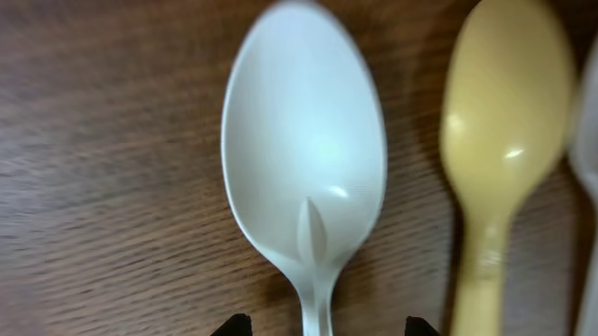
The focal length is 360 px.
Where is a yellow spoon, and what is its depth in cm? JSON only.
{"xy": [511, 77], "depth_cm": 8.5}
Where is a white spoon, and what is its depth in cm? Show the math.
Location: (302, 118)
Opposite edges: (229, 202), (381, 202)
Apparent size = 381 − 229 = 152 px
Physical size ≈ 3.8 cm
Depth = focal length × physical size ÷ apparent size = 360 × 3.8 ÷ 152 = 9.0 cm
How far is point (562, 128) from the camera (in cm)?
9.1
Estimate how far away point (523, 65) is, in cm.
8.5
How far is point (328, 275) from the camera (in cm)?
9.8
